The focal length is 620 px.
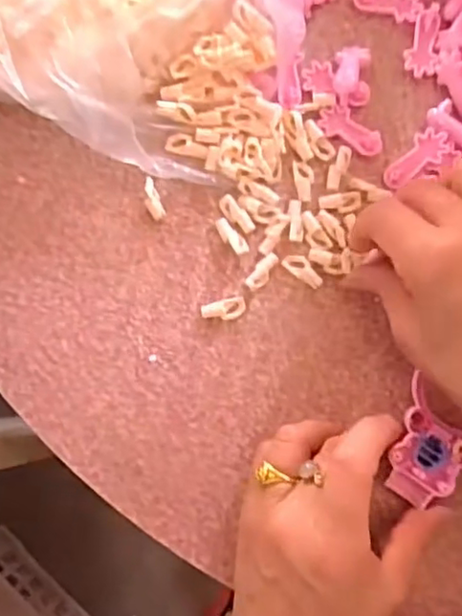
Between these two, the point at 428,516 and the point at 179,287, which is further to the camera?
the point at 179,287

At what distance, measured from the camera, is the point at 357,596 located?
10.98 inches

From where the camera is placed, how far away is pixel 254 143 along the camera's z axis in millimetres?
350

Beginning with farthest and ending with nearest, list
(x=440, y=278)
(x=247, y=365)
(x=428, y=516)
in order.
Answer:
(x=247, y=365) > (x=428, y=516) > (x=440, y=278)

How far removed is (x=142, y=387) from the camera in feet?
1.133

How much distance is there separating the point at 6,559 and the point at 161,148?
896 millimetres

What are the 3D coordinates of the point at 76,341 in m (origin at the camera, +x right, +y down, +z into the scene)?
(-0.088, 0.019, 0.349)

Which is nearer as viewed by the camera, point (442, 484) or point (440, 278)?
point (440, 278)

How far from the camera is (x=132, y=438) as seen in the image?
34.0 centimetres

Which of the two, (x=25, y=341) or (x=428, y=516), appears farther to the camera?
(x=25, y=341)

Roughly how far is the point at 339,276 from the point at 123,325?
0.408 feet

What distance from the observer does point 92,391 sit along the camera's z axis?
0.345m

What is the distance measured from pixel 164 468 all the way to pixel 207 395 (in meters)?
0.046

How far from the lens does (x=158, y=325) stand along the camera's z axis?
13.75 inches

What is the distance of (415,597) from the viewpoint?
33.0 centimetres

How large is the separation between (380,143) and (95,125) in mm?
161

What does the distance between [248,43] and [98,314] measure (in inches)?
6.83

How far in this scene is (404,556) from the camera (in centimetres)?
29.8

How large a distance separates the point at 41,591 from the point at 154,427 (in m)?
0.835

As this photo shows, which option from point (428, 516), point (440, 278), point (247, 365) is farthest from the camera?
point (247, 365)

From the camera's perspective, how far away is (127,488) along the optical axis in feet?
1.112

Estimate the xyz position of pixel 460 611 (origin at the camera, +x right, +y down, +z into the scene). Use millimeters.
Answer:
(123, 162, 331)

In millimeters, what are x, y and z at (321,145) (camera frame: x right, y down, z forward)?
(52, -94, 357)
